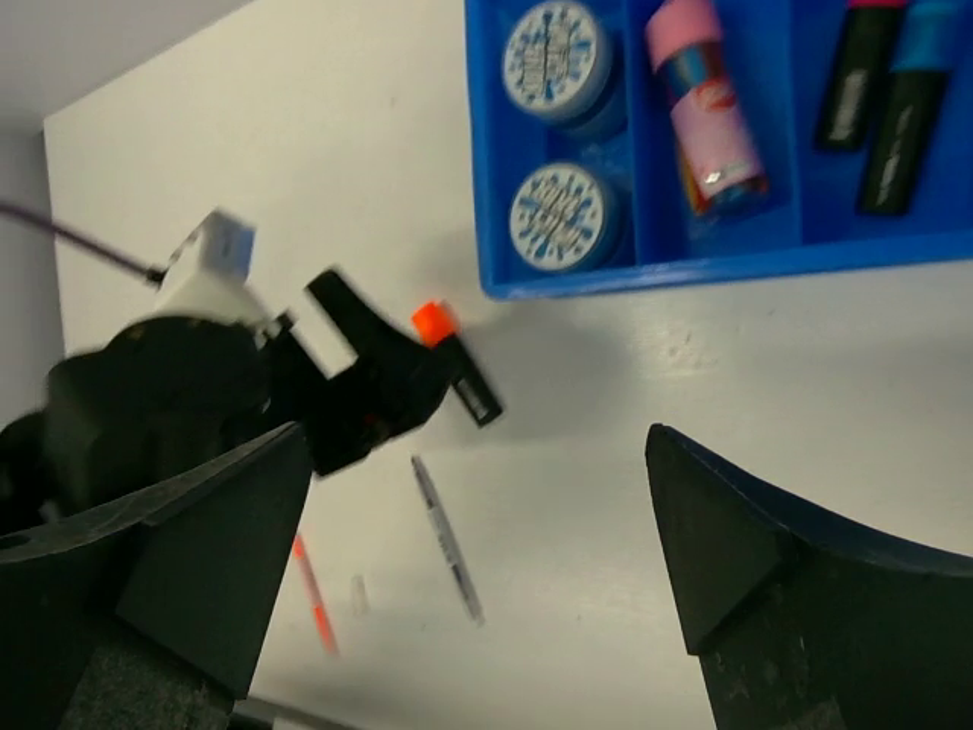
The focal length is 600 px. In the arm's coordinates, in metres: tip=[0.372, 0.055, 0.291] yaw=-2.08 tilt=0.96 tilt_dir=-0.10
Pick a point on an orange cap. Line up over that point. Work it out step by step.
Orange cap: pixel (434, 323)
Going straight down, the gripper lands at: (702, 385)
Gap right in the picture ≈ -0.199 m
Gap up in the picture ≈ 0.042 m
Picture right, in the arm's axes = (cos(yaw), sin(yaw)) = (cos(-2.08), sin(-2.08)) = (-0.487, -0.873)
Picture up, in the arm's axes = (-sin(yaw), cos(yaw)) = (0.873, -0.487)
Move = gap right × picture right + gap up × picture up = -0.199 × (-0.487, -0.873) + 0.042 × (0.873, -0.487) = (0.134, 0.153) m
Goal = tip + move = (0.372, 0.055) + (0.134, 0.153) = (0.506, 0.208) m
Distance to move = √(0.134² + 0.153²) = 0.203 m
Lined up before moving (within 0.02 m)? 0.203 ≥ 0.02, so no
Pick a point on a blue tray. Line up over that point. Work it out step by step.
Blue tray: pixel (779, 46)
Going straight down, the gripper lands at: (702, 385)
Gap right in the picture ≈ 0.045 m
Gap up in the picture ≈ 0.201 m
Picture right, in the arm's axes = (cos(yaw), sin(yaw)) = (cos(-2.08), sin(-2.08)) = (-0.487, -0.873)
Picture up, in the arm's axes = (-sin(yaw), cos(yaw)) = (0.873, -0.487)
Move = gap right × picture right + gap up × picture up = 0.045 × (-0.487, -0.873) + 0.201 × (0.873, -0.487) = (0.154, -0.137) m
Goal = tip + move = (0.372, 0.055) + (0.154, -0.137) = (0.526, -0.082) m
Distance to move = √(0.154² + (-0.137)²) = 0.206 m
Lined up before moving (within 0.02 m)? 0.206 ≥ 0.02, so no
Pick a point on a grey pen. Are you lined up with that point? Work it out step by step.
Grey pen: pixel (444, 533)
Going straight down, the gripper lands at: (702, 385)
Gap right in the picture ≈ -0.201 m
Gap up in the picture ≈ -0.127 m
Picture right, in the arm's axes = (cos(yaw), sin(yaw)) = (cos(-2.08), sin(-2.08)) = (-0.487, -0.873)
Picture up, in the arm's axes = (-sin(yaw), cos(yaw)) = (0.873, -0.487)
Move = gap right × picture right + gap up × picture up = -0.201 × (-0.487, -0.873) + (-0.127) × (0.873, -0.487) = (-0.013, 0.237) m
Goal = tip + move = (0.372, 0.055) + (-0.013, 0.237) = (0.359, 0.292) m
Distance to move = √((-0.013)² + 0.237²) = 0.237 m
Lined up (within 0.02 m)? 0.237 ≥ 0.02, so no
